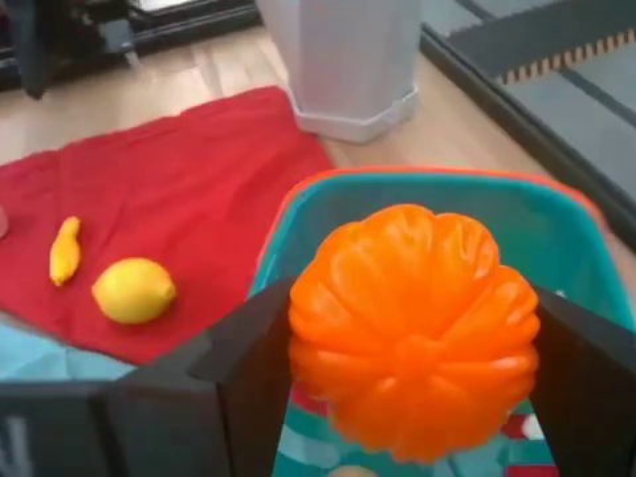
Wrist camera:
- please estimate depth for the orange pumpkin at (410, 330)
(Unit: centimetres) A rough figure will do.
= 8
- How far from the camera would you say the point at (237, 338) is (centimetres)? A rough figure will do.
= 8
- Is it the point at (524, 58) or the point at (354, 323) that's closer to the camera?
= point at (354, 323)
- Is the point at (535, 264) less than 16 cm out from the lens? Return a boolean.
= False
- Depth of the point at (217, 231) from the viewer (centimetres)? A rough figure will do.
= 35
- I'd like to know which is nearer the camera: the point at (82, 359) or the point at (123, 27).
= point at (82, 359)
